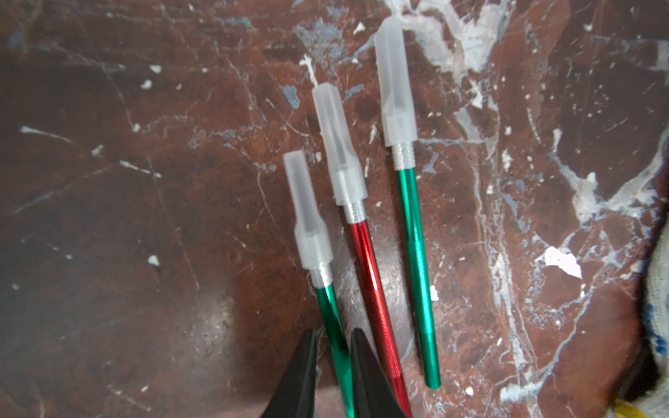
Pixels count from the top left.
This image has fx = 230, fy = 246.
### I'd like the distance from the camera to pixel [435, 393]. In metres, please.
Approx. 0.115 metres

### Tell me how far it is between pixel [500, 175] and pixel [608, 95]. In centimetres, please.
Approx. 6.9 centimetres

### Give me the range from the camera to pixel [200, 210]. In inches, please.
Approx. 3.5 inches

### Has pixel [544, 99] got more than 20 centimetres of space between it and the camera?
No

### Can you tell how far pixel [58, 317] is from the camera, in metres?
Approx. 0.085 metres

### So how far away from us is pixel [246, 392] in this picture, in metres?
Approx. 0.099 metres

